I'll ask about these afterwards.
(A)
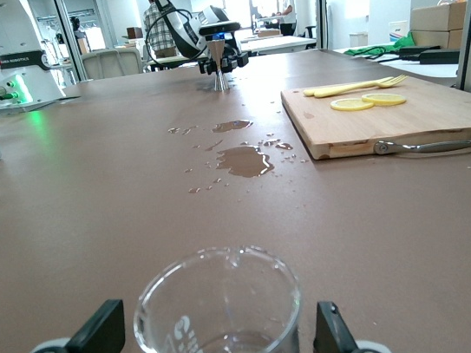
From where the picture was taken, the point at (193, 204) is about 0.29 m away.
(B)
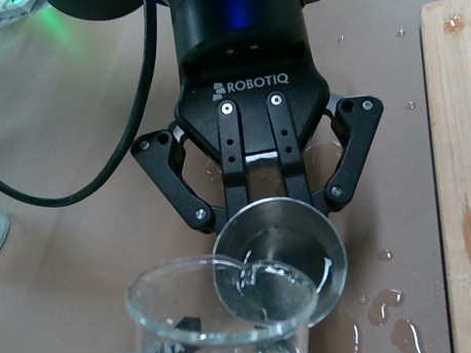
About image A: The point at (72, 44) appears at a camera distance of 1.61 m.
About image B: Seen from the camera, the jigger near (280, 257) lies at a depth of 0.16 m.
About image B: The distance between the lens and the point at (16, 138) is 0.56 m.
